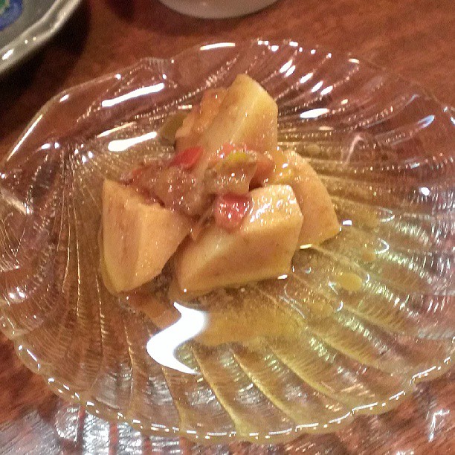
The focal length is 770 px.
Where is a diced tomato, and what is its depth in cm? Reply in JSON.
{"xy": [230, 210], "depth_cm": 25.0}
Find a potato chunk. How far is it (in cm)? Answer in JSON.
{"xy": [244, 244], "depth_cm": 25.0}
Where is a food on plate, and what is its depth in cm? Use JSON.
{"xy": [215, 201], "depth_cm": 25.3}
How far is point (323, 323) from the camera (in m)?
0.255
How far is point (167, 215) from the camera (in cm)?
25.6
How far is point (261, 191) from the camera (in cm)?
25.5
